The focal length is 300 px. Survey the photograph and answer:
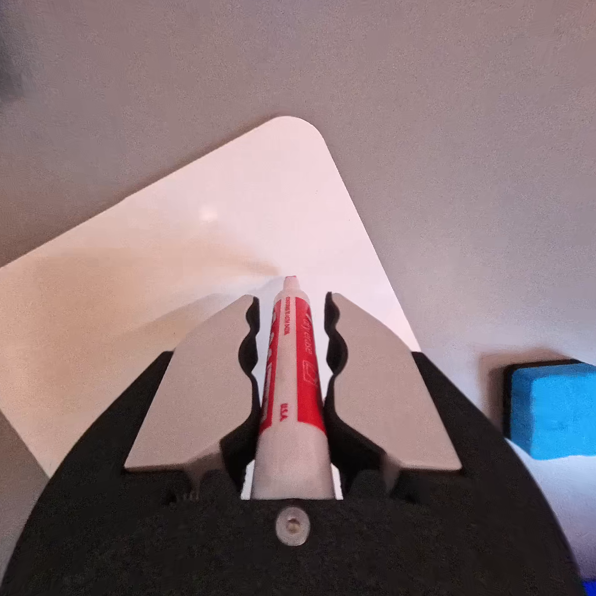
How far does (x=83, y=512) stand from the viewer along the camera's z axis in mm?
51

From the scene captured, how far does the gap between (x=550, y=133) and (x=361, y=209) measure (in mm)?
113

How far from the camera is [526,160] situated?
0.174 meters

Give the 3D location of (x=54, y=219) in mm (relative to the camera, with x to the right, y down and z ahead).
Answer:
(-131, -42, 160)

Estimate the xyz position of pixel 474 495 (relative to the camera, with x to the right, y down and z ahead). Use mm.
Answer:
(34, 38, 55)

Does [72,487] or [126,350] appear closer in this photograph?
[72,487]

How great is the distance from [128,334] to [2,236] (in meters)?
0.083

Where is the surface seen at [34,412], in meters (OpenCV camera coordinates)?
(-0.153, 0.066, 0.164)

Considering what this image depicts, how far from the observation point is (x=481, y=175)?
17.3 centimetres

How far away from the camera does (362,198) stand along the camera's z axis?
0.558 feet

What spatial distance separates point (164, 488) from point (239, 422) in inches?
0.77

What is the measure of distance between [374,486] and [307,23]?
0.682 ft

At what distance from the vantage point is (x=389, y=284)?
0.568 ft

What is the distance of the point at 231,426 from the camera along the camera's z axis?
68 millimetres

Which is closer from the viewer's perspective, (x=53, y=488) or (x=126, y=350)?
(x=53, y=488)

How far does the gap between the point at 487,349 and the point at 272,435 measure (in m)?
0.165

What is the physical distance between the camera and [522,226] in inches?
6.94

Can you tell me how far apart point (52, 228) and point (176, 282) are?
71 mm

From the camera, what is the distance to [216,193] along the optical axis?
0.164 metres

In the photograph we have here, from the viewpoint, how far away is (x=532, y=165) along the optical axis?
174 mm
